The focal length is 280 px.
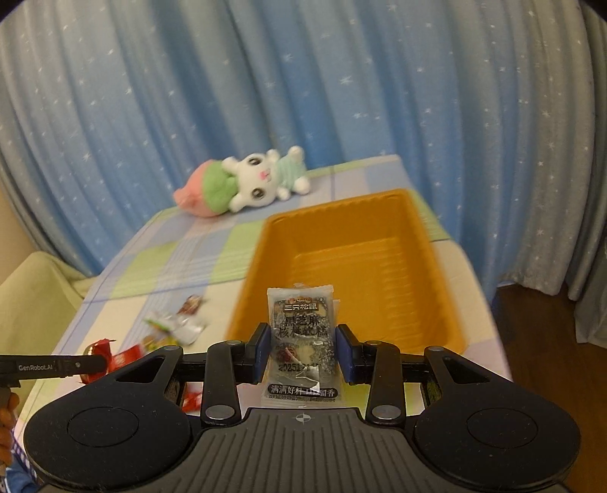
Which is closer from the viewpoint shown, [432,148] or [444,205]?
[432,148]

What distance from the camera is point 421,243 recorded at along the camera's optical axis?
0.935 feet

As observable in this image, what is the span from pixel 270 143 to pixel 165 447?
2.669 feet

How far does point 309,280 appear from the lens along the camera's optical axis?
39.1cm

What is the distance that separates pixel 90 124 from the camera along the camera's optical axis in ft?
2.399

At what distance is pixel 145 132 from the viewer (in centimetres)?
76.0

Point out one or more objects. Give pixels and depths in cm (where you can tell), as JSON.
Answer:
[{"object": "wooden floor", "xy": [550, 334]}, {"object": "yellow-green cloth", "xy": [34, 288]}, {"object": "clear black sesame cake packet", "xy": [302, 326]}, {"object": "empty orange tray", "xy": [379, 224], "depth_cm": 40.1}]

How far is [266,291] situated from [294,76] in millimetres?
648

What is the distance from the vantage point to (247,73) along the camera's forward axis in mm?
633

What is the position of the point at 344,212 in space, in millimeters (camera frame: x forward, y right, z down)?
(402, 60, -72)

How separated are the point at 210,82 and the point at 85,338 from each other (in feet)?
2.260

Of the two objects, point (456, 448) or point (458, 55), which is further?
point (458, 55)

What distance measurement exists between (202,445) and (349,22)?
30.99 inches

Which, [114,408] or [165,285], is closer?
[114,408]

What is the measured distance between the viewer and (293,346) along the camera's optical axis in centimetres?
13.3

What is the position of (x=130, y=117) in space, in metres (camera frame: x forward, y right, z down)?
(0.726, -0.569, -0.479)

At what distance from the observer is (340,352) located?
0.377 feet

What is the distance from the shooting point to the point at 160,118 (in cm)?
73.6
